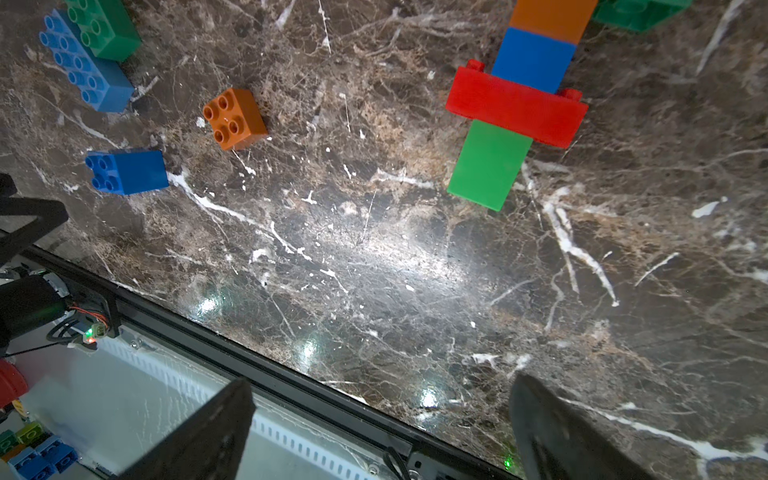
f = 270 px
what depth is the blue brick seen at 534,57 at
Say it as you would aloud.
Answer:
one hundred twenty-seven millimetres
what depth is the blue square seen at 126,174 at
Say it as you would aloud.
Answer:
two hundred twenty-eight millimetres
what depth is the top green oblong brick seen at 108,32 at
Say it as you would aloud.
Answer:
two hundred four millimetres
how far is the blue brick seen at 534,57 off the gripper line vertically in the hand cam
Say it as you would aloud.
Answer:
up one hundred three millimetres
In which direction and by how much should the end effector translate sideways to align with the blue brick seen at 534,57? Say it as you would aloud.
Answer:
right seventy millimetres
